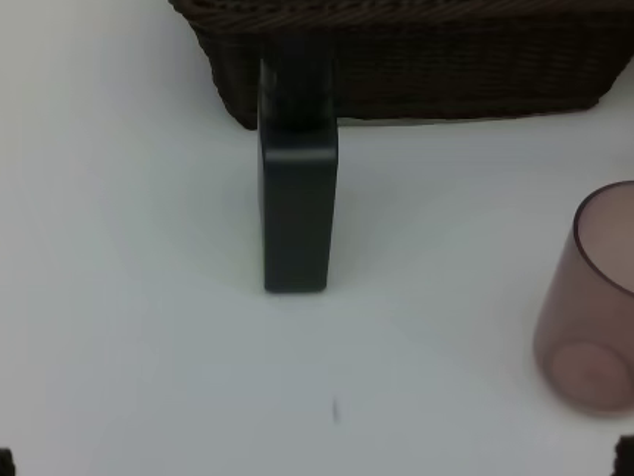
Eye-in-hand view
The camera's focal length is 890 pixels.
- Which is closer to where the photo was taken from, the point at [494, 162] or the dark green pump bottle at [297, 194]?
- Looks like the dark green pump bottle at [297, 194].
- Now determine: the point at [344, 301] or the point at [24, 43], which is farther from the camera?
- The point at [24, 43], I'd say.
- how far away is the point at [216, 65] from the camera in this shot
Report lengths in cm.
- It's about 50.1cm away.
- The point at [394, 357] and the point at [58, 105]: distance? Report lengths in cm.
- Just about 26.5cm.
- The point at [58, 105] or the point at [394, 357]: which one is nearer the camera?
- The nearer one is the point at [394, 357].
